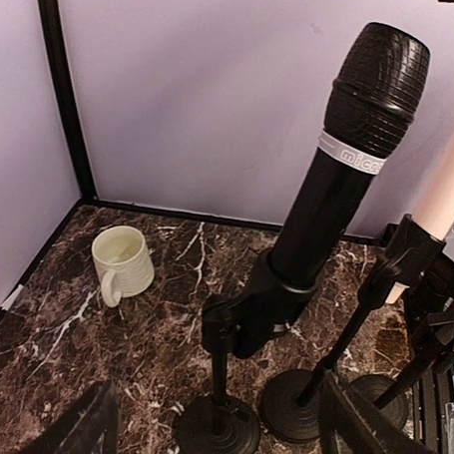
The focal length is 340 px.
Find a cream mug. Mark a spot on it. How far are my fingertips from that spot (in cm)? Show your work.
Where the fingertips would meet: pixel (219, 397), depth ≈ 9.2 cm
Cream mug: pixel (118, 249), depth ≈ 59.4 cm
Ahead = object depth - fingertip depth = 59.4 - 9.2 = 50.2 cm
Right of the fingertips ≈ -16.8 cm
Down from the fingertips ≈ 0.7 cm
Distance = sqrt(ahead^2 + right^2 + down^2) = sqrt(50.2^2 + (-16.8)^2 + 0.7^2) = 52.9 cm
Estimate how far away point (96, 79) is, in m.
0.64
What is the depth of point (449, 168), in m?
0.21
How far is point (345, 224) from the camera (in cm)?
17.5
